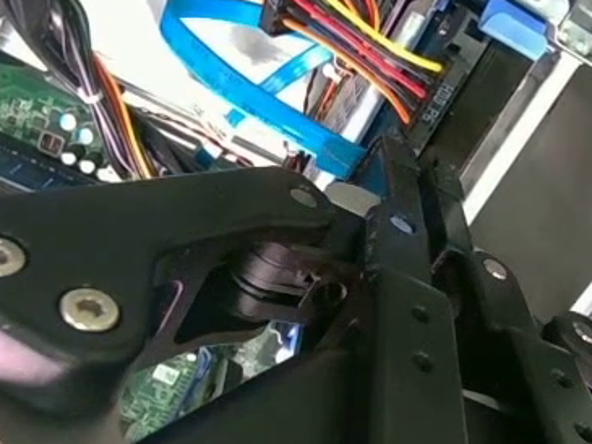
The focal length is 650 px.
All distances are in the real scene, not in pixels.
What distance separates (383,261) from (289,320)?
22mm

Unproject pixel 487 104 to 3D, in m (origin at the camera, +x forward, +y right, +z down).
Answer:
(0.165, 0.051, -0.031)

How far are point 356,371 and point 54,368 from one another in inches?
1.46

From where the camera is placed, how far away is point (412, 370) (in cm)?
8.2

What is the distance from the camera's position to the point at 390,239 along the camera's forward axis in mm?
118

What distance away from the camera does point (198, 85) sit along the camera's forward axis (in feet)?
1.070

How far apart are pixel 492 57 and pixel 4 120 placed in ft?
0.819

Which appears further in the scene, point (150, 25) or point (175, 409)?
point (175, 409)

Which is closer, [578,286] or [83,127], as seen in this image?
[578,286]

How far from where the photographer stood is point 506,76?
0.530ft

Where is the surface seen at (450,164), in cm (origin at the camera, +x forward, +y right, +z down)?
(17.4, 4.3, -1.6)

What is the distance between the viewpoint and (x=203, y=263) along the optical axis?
99 millimetres

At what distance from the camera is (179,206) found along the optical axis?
3.88 inches

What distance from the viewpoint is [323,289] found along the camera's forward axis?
11.8cm

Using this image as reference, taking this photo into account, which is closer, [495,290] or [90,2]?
[495,290]

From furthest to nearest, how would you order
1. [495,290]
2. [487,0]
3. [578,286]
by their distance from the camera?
[578,286]
[487,0]
[495,290]

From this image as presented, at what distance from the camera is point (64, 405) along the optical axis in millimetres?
73

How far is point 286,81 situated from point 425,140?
0.337 ft

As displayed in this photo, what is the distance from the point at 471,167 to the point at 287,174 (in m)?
0.072

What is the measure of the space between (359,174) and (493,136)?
39mm

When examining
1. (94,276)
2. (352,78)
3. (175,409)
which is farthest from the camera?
(175,409)

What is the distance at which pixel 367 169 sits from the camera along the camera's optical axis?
159 millimetres

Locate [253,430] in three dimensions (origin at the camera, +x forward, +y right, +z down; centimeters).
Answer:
(7.4, -0.5, 2.4)
